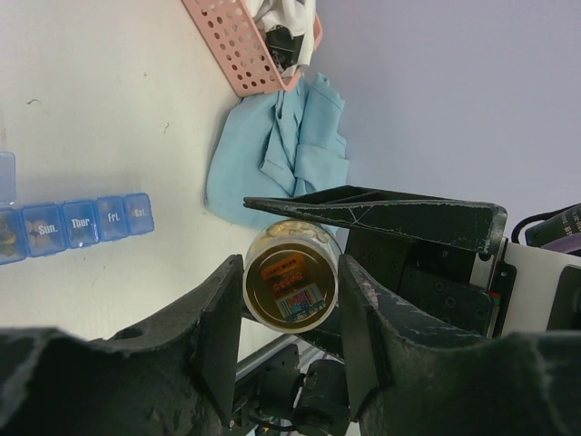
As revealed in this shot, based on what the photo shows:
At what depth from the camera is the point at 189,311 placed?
0.09 meters

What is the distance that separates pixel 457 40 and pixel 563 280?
62.9 cm

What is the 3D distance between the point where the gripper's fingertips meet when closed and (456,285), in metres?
0.08

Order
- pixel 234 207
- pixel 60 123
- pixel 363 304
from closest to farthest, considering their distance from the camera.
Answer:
1. pixel 363 304
2. pixel 60 123
3. pixel 234 207

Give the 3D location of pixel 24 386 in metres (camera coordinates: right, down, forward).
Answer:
(-0.024, 0.015, 0.031)

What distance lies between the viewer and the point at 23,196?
27.4 cm

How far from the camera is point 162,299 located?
380 millimetres

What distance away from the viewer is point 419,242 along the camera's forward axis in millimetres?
191

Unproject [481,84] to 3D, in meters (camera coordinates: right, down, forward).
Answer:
(0.329, -0.235, 0.623)

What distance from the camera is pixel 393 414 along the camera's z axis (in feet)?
0.21

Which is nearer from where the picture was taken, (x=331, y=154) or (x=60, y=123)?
(x=60, y=123)

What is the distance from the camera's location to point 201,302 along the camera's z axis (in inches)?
3.69

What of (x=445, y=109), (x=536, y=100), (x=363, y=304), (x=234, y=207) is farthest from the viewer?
(x=445, y=109)

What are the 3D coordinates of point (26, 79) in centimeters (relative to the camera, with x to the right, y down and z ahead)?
(-21.7, -11.1, 28.3)

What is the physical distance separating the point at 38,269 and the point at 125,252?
0.254 feet

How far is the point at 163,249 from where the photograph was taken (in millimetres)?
386

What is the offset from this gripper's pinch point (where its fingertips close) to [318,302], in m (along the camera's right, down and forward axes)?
(0.011, 0.015, -0.006)

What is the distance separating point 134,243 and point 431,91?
0.58 metres

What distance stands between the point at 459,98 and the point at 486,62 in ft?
0.23

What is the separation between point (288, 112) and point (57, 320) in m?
0.42

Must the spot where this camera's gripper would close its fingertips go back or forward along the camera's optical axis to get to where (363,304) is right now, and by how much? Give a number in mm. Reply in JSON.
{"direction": "back", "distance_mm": 57}

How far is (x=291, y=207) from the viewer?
0.18 metres

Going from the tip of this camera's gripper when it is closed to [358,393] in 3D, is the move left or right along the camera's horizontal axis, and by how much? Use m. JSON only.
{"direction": "right", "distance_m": 0.018}

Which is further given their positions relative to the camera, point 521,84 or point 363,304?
point 521,84

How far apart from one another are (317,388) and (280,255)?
1.154 feet

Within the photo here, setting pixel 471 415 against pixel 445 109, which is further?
pixel 445 109

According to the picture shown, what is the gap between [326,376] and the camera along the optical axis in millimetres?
444
